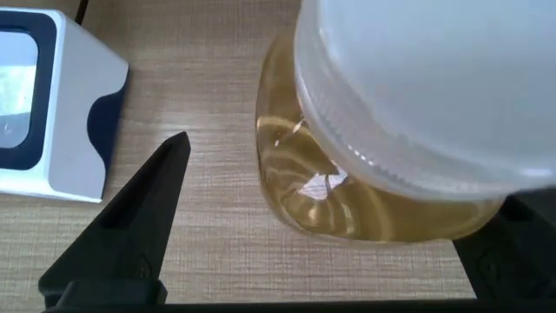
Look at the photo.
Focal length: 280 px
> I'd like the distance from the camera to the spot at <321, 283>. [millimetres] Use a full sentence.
In this image, the depth of the spot at <321, 283> is roughly 183 mm.
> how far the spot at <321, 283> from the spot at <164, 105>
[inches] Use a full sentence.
Measured point to point, the spot at <321, 283> and the spot at <164, 105> are 6.7 in apart.
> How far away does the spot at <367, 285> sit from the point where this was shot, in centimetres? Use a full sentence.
From the lens, the spot at <367, 285> is about 18.1 cm away.
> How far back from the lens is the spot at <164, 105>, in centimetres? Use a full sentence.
From the viewpoint of this photo, the spot at <164, 105> is 21.5 cm away.
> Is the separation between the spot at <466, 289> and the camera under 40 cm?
yep
